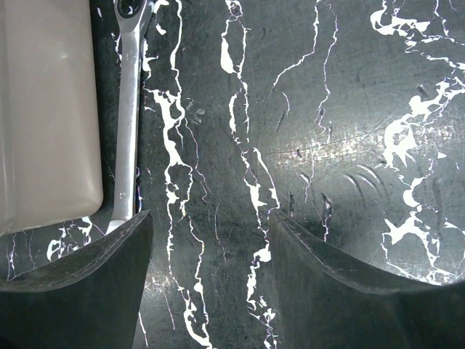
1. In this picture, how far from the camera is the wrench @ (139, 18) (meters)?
0.249 m
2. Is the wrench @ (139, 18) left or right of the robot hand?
left
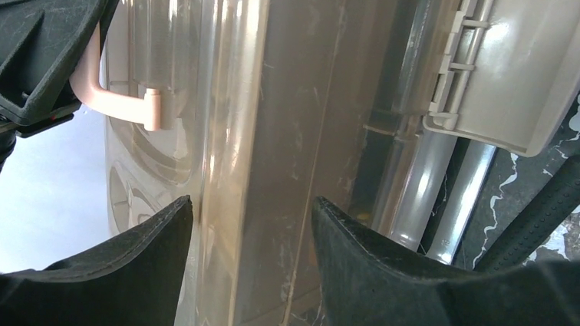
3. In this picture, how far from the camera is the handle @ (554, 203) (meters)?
0.214 m
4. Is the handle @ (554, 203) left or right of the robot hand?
right
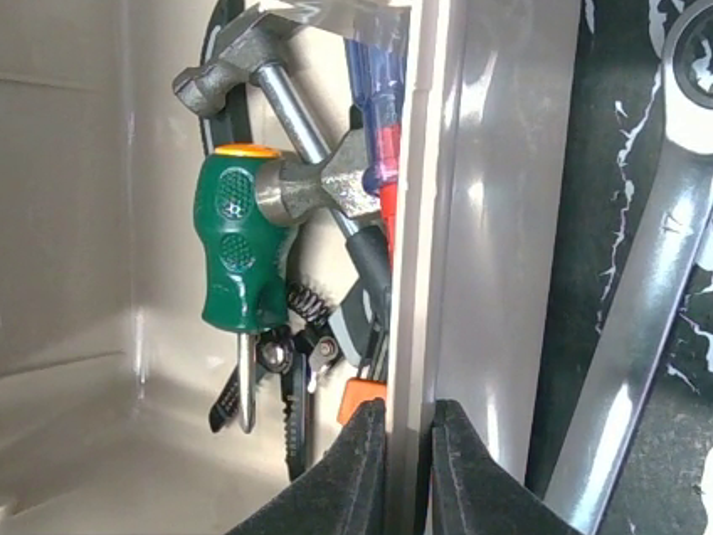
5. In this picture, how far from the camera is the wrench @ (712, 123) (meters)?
0.188 m
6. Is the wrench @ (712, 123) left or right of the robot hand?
right
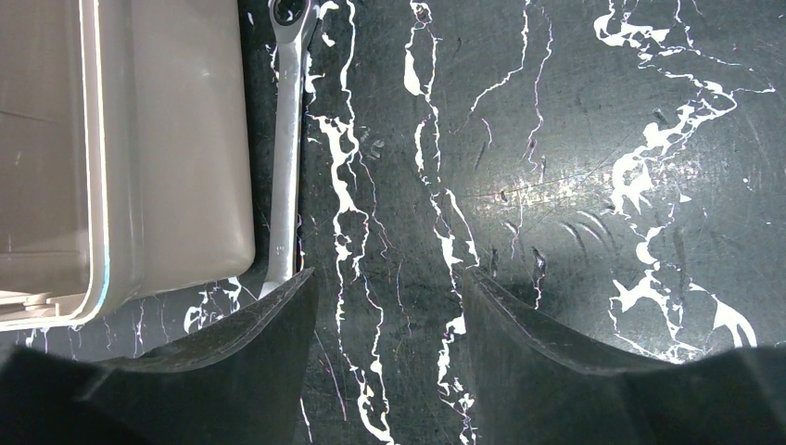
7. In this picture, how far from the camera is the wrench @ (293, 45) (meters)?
0.253 m
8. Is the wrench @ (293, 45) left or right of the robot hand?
left
